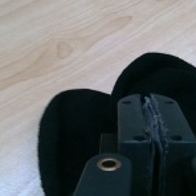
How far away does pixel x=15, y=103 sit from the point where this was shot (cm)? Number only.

18.2

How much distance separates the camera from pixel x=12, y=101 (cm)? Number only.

18.2

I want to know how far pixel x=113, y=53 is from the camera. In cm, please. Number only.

20.0

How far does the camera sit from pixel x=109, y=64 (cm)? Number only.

19.5

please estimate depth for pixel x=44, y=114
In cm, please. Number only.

17.4

